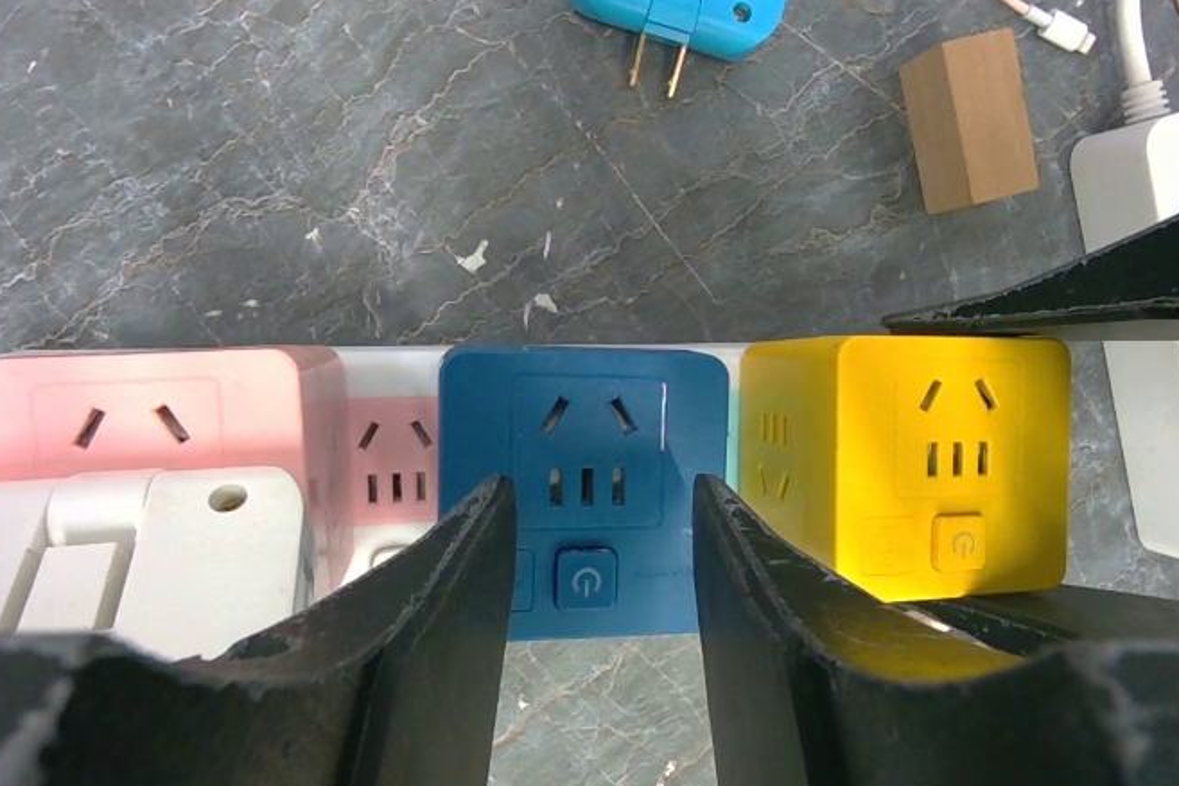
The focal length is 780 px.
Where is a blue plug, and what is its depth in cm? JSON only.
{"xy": [594, 422], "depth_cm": 15.5}
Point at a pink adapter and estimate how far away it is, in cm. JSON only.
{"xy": [51, 413], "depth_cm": 13.5}
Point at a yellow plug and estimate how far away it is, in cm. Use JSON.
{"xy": [901, 427], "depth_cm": 16.9}
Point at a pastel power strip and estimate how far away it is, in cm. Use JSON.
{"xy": [157, 557], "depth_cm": 11.8}
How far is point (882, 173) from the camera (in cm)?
25.8
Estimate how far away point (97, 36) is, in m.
0.208
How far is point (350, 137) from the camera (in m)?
0.223
